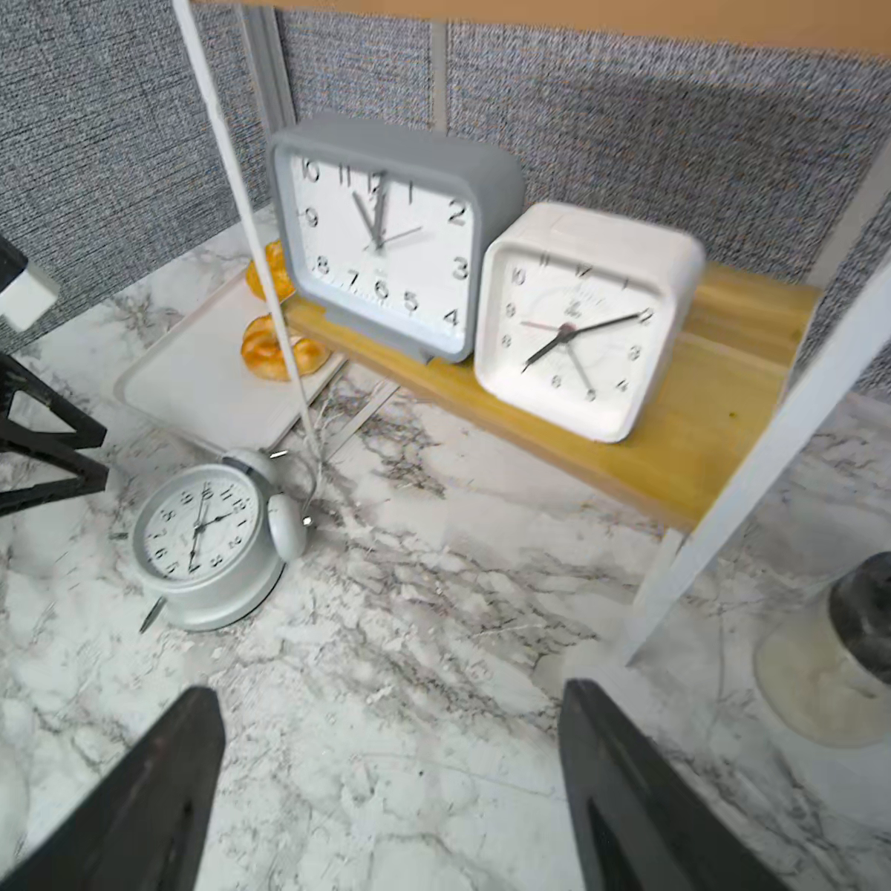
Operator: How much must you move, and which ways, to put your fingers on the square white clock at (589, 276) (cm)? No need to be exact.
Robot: right 8, then up 5, then forward 16
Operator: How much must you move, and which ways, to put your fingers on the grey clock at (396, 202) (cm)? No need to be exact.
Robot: right 0, then up 7, then forward 22
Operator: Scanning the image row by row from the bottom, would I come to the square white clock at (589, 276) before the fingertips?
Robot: no
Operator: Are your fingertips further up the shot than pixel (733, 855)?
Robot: yes
